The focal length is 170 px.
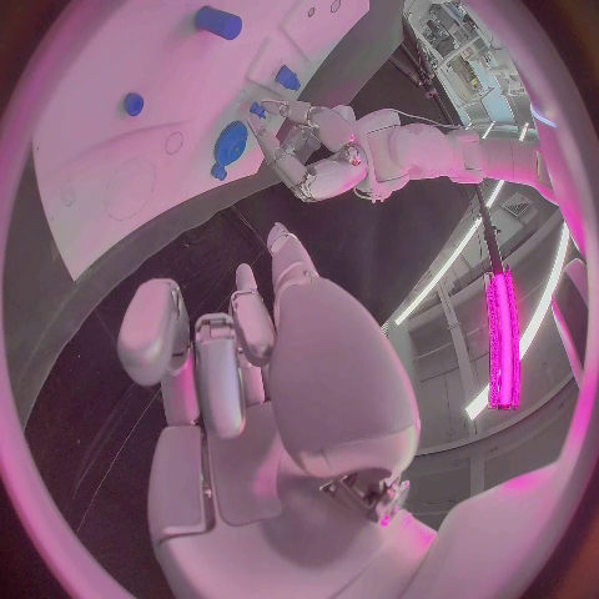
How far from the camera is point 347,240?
3.045ft

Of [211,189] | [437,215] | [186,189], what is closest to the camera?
[186,189]

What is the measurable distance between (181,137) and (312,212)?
31.97 inches

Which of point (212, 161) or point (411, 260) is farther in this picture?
point (411, 260)

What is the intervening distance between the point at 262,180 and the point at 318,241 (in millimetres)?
548

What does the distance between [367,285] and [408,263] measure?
303 mm

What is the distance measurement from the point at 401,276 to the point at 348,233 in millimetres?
448

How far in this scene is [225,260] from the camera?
2.791 ft

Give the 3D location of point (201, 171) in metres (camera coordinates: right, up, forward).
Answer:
(-0.140, 0.156, 0.208)

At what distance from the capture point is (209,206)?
30.3cm

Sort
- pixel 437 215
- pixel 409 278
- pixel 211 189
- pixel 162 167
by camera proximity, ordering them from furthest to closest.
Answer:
pixel 409 278, pixel 437 215, pixel 211 189, pixel 162 167

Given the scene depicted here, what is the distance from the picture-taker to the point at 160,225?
0.207m

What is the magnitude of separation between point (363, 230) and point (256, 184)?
675mm

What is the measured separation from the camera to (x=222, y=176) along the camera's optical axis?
9.27 inches

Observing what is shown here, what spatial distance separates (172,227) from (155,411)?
619 mm

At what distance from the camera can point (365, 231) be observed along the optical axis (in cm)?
88.5

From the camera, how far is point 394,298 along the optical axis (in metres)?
1.086

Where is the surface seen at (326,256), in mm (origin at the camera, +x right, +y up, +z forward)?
(196, 201, 983)

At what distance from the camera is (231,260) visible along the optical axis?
874 mm

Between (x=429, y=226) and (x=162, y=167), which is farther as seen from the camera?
(x=429, y=226)

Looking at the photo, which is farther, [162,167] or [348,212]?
[348,212]

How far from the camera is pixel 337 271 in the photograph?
3.341 ft

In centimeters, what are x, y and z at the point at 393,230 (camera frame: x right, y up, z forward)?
(58.3, 31.9, 85.0)
